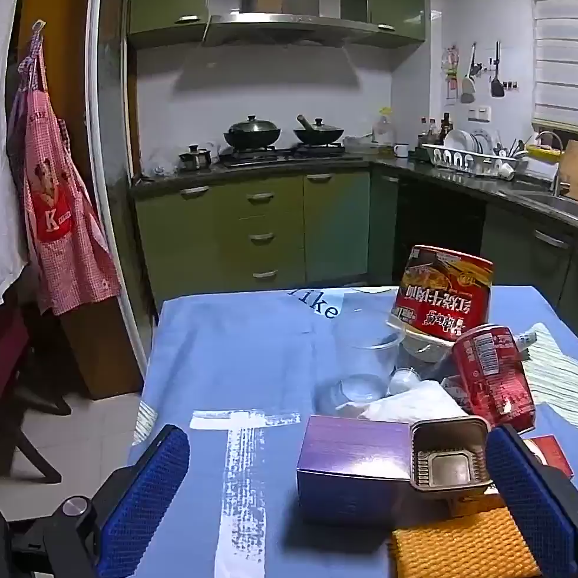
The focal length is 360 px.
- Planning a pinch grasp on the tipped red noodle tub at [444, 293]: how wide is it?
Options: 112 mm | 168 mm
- 112 mm
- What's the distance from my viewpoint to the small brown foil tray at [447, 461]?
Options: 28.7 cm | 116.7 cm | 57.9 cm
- 28.7 cm
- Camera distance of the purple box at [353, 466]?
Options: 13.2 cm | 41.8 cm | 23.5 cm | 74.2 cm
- 23.5 cm
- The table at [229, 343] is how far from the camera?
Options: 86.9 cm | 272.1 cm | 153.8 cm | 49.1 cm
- 49.1 cm
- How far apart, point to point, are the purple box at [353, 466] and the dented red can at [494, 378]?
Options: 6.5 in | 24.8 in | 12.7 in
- 6.5 in
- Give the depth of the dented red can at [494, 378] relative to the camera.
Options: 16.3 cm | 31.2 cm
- 31.2 cm
